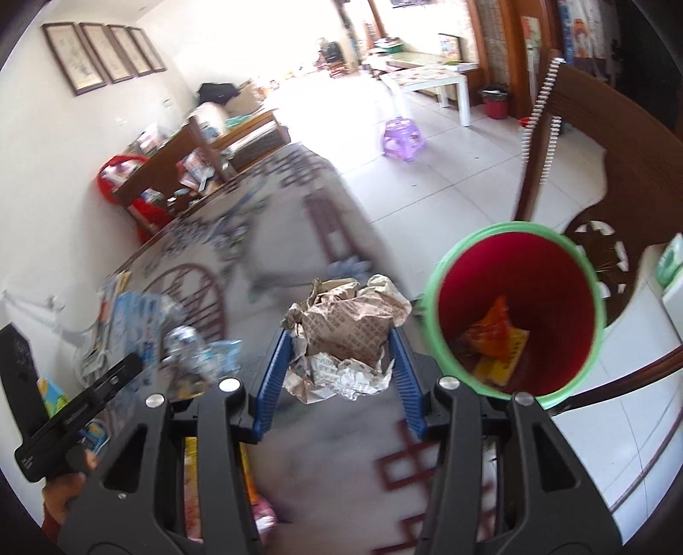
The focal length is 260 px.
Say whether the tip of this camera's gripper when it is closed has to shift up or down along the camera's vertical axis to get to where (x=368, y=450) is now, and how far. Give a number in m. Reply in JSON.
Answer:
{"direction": "down", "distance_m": 0.138}

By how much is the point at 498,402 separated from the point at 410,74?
7.583 feet

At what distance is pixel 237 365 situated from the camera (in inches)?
12.32

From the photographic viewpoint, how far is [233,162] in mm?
1889

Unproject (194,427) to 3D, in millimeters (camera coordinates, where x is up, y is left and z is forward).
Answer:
(-50, 46, 62)

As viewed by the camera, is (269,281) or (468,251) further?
(269,281)

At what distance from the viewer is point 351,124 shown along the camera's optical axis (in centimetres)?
232.1

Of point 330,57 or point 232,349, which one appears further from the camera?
point 330,57

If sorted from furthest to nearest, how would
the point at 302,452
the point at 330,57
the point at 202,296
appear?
1. the point at 330,57
2. the point at 202,296
3. the point at 302,452

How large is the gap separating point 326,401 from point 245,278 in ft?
0.782

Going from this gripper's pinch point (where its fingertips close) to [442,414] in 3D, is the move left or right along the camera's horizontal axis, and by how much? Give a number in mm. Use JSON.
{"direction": "right", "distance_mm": 30}

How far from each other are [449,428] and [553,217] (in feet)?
4.951

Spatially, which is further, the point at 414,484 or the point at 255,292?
the point at 255,292

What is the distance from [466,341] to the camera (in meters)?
0.435

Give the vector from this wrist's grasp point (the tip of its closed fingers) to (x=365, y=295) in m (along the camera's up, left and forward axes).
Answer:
(0.022, -0.012, 0.004)

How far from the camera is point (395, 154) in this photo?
1717 mm

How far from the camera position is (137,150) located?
1.068 meters

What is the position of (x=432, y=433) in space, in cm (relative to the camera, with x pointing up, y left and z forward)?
(-5.0, -2.8, 6.4)

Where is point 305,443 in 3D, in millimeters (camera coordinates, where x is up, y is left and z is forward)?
(-184, 36, 228)

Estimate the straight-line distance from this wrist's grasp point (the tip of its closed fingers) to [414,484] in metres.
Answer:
0.177

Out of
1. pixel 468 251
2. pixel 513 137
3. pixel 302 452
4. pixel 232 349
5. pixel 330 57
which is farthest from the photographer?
pixel 330 57

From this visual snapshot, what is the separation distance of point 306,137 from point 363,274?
8.355ft

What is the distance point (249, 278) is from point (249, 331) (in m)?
0.095

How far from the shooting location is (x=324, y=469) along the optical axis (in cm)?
20.6

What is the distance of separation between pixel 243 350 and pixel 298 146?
0.517m

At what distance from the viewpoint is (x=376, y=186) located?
63.24 inches

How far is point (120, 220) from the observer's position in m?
0.897
